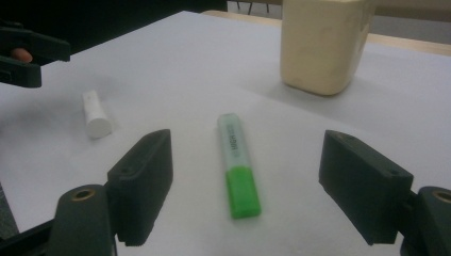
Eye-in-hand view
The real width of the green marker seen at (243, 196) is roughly 0.021m.
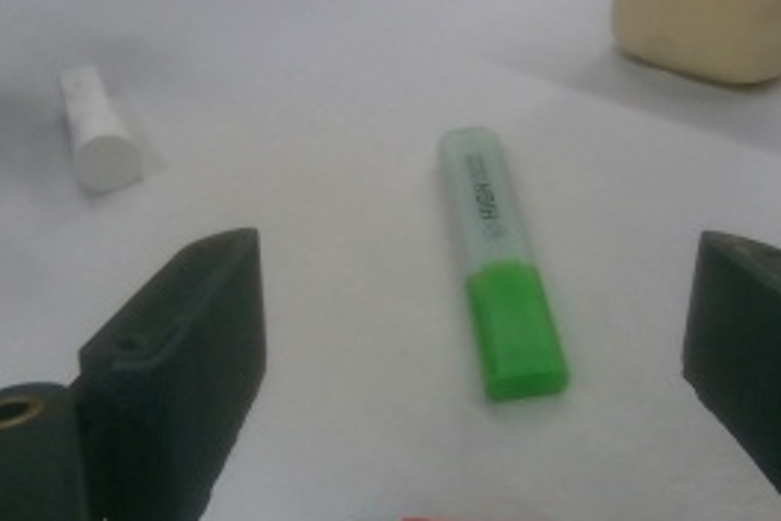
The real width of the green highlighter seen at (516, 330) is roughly 0.021m.
